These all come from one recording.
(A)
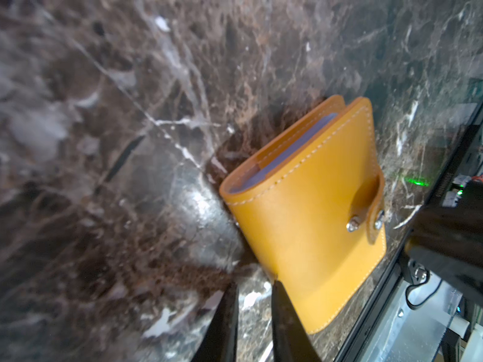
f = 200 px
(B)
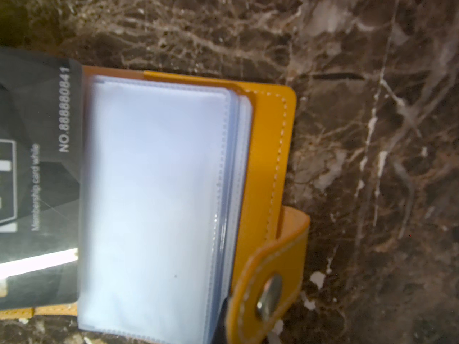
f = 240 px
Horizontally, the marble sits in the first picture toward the left.
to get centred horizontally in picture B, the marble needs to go left.
